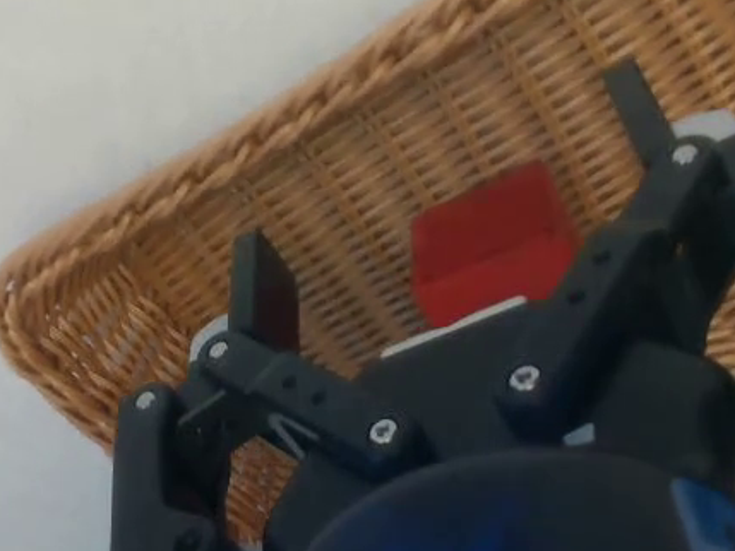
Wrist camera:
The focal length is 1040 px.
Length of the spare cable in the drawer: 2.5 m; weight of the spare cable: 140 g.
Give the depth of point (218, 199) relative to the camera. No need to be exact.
38 centimetres

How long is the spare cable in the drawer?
The spare cable is 2.5 m long.

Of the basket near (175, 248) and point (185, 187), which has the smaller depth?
Point (185, 187)

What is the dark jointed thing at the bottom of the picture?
It is a robot gripper with two fingers.

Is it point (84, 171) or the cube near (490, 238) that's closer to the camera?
The cube near (490, 238)

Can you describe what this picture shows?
A dark robot gripper with its two fingers open reaches into a woven basket that has a red block-like object inside.

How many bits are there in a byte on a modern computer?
Eight bits

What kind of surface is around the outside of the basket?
A plain, pale surface

